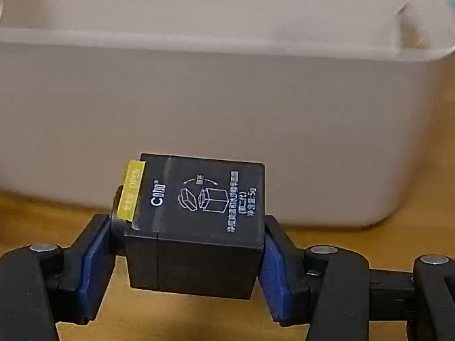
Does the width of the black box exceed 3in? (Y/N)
N
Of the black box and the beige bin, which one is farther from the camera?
The beige bin
